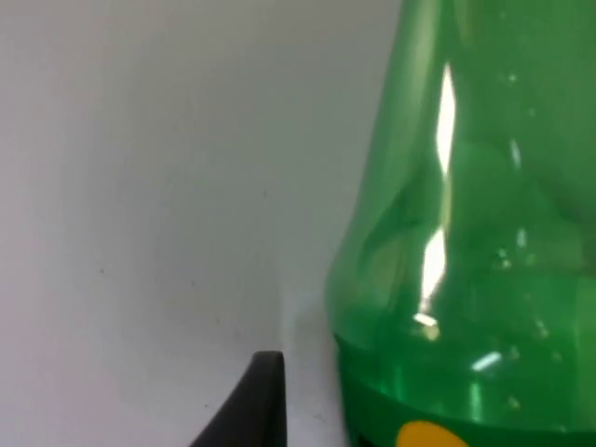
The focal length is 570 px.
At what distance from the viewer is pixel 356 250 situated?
0.122 metres

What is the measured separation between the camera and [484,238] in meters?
0.120

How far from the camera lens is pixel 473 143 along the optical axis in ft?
0.384

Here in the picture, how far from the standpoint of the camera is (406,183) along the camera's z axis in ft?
0.392

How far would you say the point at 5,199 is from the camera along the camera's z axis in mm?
120

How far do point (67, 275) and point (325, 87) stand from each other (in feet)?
0.221

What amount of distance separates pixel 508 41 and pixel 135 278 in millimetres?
90

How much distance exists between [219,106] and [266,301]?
42mm

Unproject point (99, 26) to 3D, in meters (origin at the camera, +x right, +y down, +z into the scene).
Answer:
(-0.040, -0.041, 0.113)

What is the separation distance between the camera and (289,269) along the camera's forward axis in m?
0.123

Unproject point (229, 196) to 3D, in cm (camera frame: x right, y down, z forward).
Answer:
(-1.5, -0.8, 12.0)

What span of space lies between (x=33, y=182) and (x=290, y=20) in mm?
62

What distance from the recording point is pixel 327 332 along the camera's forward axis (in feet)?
0.413

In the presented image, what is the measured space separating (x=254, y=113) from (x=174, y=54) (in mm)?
19

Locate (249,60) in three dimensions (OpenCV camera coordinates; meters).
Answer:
(-0.010, -0.034, 0.114)

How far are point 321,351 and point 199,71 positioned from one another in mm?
65

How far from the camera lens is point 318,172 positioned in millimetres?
119

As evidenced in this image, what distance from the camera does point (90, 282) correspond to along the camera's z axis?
12.3 centimetres
